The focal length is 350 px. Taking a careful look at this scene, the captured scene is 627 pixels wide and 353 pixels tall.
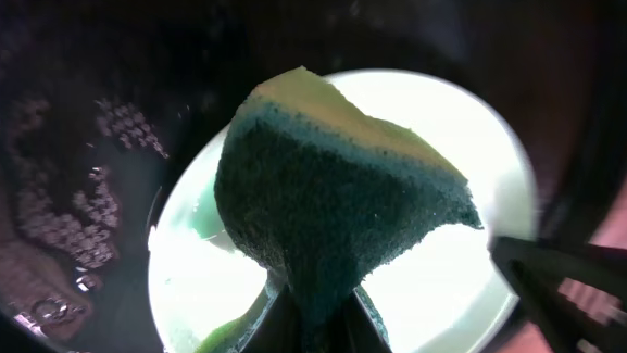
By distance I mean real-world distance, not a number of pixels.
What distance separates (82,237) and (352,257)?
0.126 meters

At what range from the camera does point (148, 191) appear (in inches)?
5.89

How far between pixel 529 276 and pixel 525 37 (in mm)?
122

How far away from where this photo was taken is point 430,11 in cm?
15.9

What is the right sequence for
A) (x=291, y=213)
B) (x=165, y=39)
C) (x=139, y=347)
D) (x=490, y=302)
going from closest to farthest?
(x=291, y=213), (x=165, y=39), (x=139, y=347), (x=490, y=302)

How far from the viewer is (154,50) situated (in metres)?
0.133

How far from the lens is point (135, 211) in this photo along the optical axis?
15.1cm

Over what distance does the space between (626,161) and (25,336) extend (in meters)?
0.354

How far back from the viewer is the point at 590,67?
0.196m

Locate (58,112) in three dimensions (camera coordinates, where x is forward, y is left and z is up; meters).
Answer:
(0.130, 0.095, 0.024)

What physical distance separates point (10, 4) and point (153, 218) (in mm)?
90

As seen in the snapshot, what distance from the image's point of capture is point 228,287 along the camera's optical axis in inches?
6.43

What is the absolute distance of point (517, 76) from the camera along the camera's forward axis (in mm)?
184

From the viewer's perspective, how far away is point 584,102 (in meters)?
0.204

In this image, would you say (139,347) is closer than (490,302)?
Yes

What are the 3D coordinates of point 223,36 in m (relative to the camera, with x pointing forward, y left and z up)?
(0.138, 0.035, 0.055)

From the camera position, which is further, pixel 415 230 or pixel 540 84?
pixel 540 84

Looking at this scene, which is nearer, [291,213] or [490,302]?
[291,213]

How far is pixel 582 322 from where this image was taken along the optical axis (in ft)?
0.514

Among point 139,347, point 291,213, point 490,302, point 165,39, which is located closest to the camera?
point 291,213

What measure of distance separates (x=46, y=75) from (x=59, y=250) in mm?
70

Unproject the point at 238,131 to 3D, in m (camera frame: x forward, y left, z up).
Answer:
(0.080, 0.017, 0.010)

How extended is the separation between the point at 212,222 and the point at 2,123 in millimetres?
82
